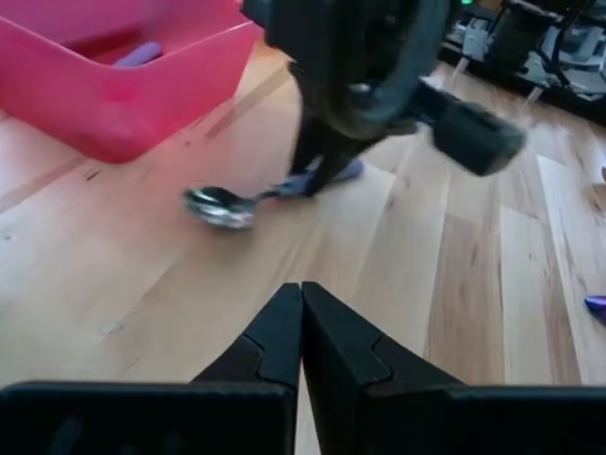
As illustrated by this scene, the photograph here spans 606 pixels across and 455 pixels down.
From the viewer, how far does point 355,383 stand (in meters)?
0.063

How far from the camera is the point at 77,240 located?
0.196 metres

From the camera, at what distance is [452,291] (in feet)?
0.841

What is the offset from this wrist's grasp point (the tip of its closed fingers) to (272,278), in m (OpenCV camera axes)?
(-0.017, 0.007, 0.109)

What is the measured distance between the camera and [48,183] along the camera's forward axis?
0.713 ft

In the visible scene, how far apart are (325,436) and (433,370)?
0.029 meters

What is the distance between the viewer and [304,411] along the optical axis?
0.172 m

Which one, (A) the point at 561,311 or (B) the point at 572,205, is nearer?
(A) the point at 561,311

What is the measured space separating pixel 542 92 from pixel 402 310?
51.5cm

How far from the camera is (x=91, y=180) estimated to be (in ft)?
0.753

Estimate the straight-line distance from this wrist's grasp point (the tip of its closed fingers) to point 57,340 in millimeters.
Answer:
115

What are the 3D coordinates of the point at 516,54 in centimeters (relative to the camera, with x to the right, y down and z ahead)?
(29.9, -24.2, 60.1)

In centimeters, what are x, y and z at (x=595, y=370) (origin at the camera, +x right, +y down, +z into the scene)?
(16.4, 8.1, 24.4)

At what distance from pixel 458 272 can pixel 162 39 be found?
32.5cm

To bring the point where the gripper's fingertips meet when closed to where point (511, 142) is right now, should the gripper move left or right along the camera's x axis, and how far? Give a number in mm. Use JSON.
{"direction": "right", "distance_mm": 95}

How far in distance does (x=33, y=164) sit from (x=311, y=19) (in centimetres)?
17.5

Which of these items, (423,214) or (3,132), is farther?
(423,214)

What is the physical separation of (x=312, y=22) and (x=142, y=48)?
0.232m

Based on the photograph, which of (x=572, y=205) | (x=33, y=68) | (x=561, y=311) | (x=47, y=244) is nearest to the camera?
(x=47, y=244)

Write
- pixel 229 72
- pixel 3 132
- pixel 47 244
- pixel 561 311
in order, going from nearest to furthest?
pixel 47 244
pixel 3 132
pixel 561 311
pixel 229 72

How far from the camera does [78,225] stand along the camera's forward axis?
20.3 centimetres

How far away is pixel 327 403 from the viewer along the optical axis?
0.254 ft

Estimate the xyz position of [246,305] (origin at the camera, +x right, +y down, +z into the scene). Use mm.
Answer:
(-28, 39, 201)

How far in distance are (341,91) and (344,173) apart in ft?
0.410

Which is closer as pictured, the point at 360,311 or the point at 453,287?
the point at 360,311

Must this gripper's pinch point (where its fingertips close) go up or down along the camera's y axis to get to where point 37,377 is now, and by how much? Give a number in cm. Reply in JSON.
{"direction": "down", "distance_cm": 3.7}

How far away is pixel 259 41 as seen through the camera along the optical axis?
1.545 feet
